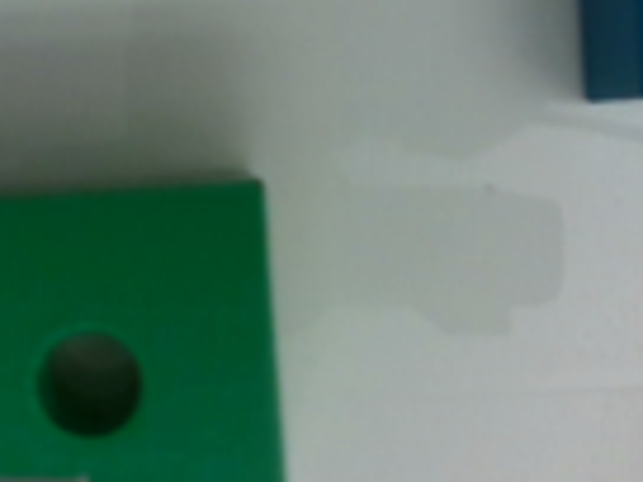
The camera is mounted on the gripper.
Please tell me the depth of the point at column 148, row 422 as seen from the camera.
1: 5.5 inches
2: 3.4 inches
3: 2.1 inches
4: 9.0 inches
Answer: 4: 9.0 inches
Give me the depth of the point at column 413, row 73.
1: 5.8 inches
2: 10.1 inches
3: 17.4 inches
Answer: 2: 10.1 inches
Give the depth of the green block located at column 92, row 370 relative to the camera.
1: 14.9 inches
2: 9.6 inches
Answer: 2: 9.6 inches
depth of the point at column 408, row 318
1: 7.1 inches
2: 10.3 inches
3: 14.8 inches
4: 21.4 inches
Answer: 2: 10.3 inches
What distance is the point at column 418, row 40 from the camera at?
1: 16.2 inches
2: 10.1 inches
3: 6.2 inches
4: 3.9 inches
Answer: 2: 10.1 inches
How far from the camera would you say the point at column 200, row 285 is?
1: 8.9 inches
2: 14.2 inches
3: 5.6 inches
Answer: 1: 8.9 inches
